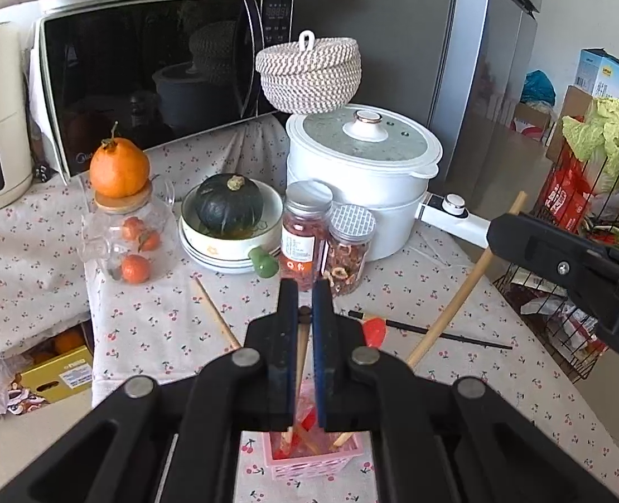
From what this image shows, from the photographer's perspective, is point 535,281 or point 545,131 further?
point 545,131

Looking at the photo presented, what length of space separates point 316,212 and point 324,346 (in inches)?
12.56

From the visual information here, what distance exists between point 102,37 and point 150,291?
36.1cm

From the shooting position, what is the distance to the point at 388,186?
0.423 m

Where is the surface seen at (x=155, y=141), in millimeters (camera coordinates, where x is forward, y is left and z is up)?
(503, 255, 175)

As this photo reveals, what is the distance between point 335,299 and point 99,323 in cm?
32.8

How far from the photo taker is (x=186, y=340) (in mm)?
397

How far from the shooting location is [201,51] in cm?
46.1

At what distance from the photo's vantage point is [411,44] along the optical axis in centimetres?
58.1

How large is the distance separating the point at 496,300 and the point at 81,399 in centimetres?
82.1

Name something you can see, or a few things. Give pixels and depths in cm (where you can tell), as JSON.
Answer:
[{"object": "microwave", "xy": [163, 76], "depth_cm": 44.3}, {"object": "pink slotted holder", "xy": [312, 462], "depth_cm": 23.0}, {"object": "white pot", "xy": [364, 176], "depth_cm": 41.3}, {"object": "black chopstick", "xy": [444, 335]}, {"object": "green squash", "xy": [230, 209], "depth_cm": 45.1}, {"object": "wooden utensil", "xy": [301, 354]}]

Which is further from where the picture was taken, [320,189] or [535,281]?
[535,281]

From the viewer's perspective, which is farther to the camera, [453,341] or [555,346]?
[555,346]

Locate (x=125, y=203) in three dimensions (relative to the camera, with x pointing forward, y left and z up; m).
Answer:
(0.383, 0.231, 0.054)

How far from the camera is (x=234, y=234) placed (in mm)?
460

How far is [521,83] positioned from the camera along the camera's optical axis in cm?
102.8

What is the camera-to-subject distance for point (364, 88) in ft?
2.329

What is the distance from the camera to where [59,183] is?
0.458 m
